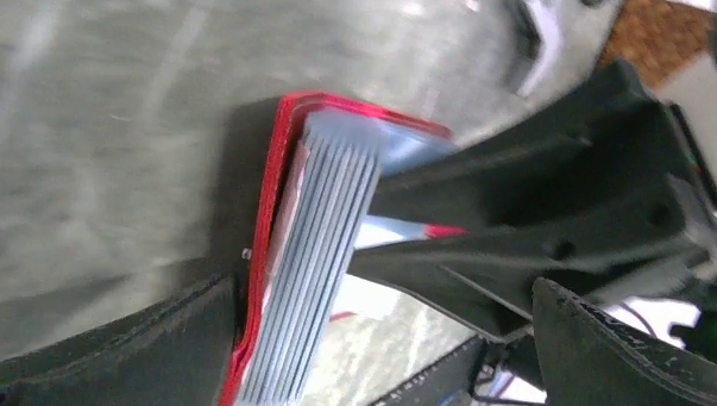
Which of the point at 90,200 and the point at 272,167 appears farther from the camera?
the point at 272,167

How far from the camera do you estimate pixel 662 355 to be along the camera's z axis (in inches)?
3.29

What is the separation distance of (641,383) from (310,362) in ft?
0.354

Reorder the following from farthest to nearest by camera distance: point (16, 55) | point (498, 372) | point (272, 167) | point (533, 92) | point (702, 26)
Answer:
1. point (498, 372)
2. point (702, 26)
3. point (533, 92)
4. point (272, 167)
5. point (16, 55)

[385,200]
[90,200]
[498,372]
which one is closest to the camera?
[90,200]

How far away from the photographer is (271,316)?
153 millimetres

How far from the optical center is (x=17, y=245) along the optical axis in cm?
12.9

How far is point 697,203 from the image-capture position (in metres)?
0.158

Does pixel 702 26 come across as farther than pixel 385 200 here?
Yes

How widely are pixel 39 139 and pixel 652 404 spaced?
0.440 feet

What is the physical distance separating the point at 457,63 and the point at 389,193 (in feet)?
0.282

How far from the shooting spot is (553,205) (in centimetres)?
21.0

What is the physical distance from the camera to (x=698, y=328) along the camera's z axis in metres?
0.253

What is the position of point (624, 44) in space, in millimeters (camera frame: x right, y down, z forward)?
(221, -131, 411)

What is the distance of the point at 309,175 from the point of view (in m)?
0.146

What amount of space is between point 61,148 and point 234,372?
2.95 inches

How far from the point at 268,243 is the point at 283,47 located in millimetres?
62

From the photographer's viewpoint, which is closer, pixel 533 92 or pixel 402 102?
pixel 402 102

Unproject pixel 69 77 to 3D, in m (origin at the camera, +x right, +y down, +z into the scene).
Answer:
(-0.065, -0.028, 0.123)

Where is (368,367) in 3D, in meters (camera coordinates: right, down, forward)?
(0.006, 0.103, 0.320)

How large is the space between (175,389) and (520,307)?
138 mm

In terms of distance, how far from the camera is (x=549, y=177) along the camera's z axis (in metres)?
0.208

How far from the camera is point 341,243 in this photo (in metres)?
0.155
